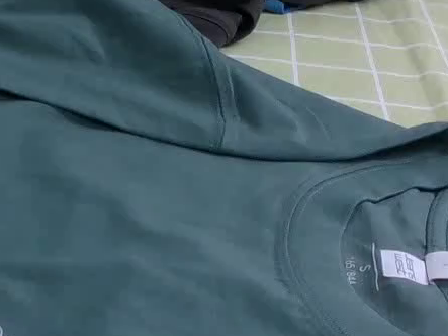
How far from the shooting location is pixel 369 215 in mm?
415

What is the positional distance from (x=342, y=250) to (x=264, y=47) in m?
0.201

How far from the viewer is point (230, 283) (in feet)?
1.197

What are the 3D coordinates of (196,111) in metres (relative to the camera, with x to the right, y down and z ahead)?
(-0.014, -0.029, 0.469)

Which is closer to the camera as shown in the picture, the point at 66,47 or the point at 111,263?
the point at 111,263

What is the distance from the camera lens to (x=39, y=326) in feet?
1.093

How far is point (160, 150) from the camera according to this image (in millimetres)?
446

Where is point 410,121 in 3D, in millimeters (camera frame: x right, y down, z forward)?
(101, -25, 502)

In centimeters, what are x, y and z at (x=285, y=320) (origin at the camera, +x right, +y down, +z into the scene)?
(2.4, 5.9, 35.1)

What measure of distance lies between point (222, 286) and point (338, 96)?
19.0 centimetres

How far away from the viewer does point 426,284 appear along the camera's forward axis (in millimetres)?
374

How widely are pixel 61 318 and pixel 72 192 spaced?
0.083 m

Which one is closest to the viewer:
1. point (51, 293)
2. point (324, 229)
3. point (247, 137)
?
point (51, 293)

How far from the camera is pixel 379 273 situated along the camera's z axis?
1.242 feet

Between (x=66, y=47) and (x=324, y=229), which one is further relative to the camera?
(x=66, y=47)

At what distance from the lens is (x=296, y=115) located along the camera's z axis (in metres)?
0.469

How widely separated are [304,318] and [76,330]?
8.7 cm

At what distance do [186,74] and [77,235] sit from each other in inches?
5.14

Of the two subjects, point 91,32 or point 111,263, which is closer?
point 111,263

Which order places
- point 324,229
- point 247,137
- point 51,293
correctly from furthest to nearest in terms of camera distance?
point 247,137 > point 324,229 > point 51,293

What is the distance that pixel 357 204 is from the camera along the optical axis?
0.421 m

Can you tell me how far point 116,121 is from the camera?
0.460 meters

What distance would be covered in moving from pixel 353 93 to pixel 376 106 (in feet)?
0.055
